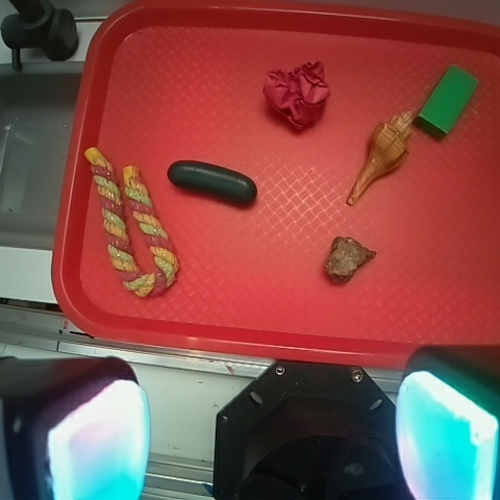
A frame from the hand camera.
The tan seashell sits 0.27 metres from the camera.
To grasp the crumpled red wad, the gripper must open about 0.05 metres.
The real-world distance between the small rock at (x=347, y=259) and the green block at (x=446, y=100) is approximately 0.16 metres.
Edge to edge, the green block spans 0.03 metres.
Along the camera's viewing axis, the small rock is 0.25 metres out.
Width-wise, the small rock comes in at 0.03 metres.
